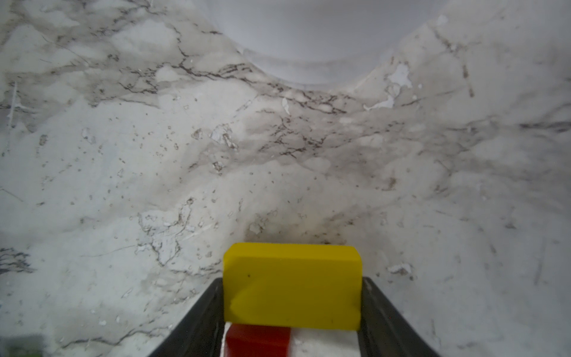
In the wrist camera image, the vertical offset of the yellow block at <292, 284> from the gripper's pointing line is 1.1 cm up.
